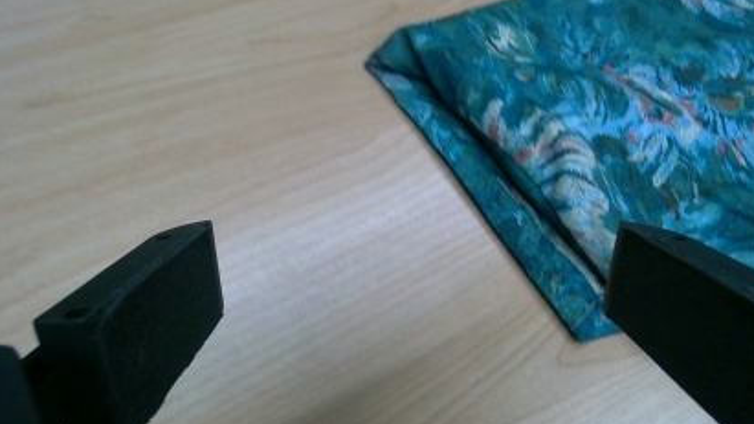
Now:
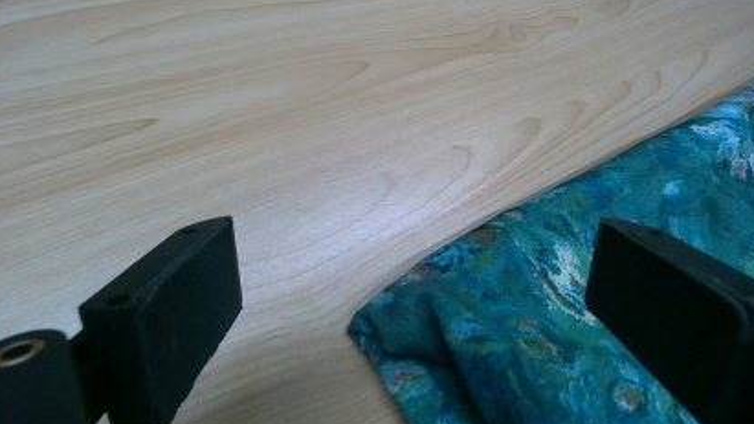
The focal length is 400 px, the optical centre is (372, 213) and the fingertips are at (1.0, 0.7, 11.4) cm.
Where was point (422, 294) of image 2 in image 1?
[403, 29]
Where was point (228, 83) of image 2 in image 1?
out of view
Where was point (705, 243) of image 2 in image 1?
[623, 33]
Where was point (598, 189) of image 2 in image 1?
out of view
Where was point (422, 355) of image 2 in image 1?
[406, 70]
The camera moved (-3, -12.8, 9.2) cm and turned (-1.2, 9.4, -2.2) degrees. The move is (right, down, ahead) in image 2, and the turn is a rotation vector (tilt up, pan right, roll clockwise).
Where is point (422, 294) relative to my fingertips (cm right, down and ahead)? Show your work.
In image 1: (403, 29)
Lens distortion: small
Without the rotation = (403, 29) rotated by (1.2, -9.4, 2.2) degrees = (345, 19)
Shift in y = 19 − 294 = -275 px
Pixels from centre = 19 − 213 = -194 px
Depth = (focal length × move down − pixels from centre × move ahead) / shift = (400 × (-12.8) − (-194) × 9.2) / (-275) = (-5120 − (-1784.8)) / (-275) = -3335.2 / (-275) = 12.1 cm
Right of the camera = (x − centre x) × depth / focal length = (422 − 372) × 12.1 / 400 = 1.5 cm
Down from the camera = (y − centre y) × depth / focal length = (294 − 213) × 12.1 / 400 = 2.5 cm
From the fingertips = (right, down, depth) − fingertips = (1.5, 2.5, 12.1) − (1.0, 0.7, 11.4) = (0.5, 1.8, 0.7) cm
Would the fingertips close on that exact spot? no
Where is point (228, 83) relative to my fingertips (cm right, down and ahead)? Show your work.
In image 1: out of view, so can't triangulate
Depth ≈ 17.0 cm
Right of the camera = (x − centre x) × depth / focal length = (228 − 372) × 17.0 / 400 = -6.1 cm
Down from the camera = (y − centre y) × depth / focal length = (83 − 213) × 17.0 / 400 = -5.5 cm
From the fingertips = (right, down, depth) − fingertips = (-6.1, -5.5, 17.0) − (1.0, 0.7, 11.4) = (-7.1, -6.2, 5.6) cm
Would the fingertips close on that exact spot? no
